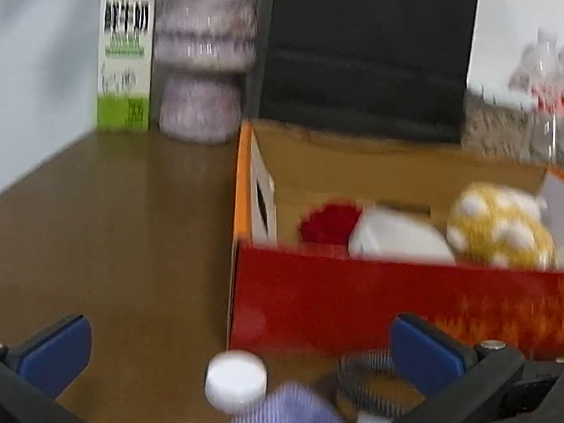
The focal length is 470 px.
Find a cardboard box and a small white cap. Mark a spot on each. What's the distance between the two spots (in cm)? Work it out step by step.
Cardboard box: at (435, 303), depth: about 22.5 cm
Small white cap: at (236, 380), depth: about 21.6 cm
Gap in the image plane: about 10.8 cm
Depth gap = 22.5 - 21.6 = 0.9 cm
Distance = sqrt(gap in the image plane^2 + depth gap^2) = sqrt(10.8^2 + 0.9^2) = 10.8 cm
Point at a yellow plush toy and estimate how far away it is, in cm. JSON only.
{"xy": [501, 231], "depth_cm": 32.6}
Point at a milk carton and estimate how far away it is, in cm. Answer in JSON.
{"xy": [127, 63], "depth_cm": 59.8}
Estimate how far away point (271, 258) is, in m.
0.217
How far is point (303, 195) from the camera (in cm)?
45.1
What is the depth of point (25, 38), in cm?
69.8
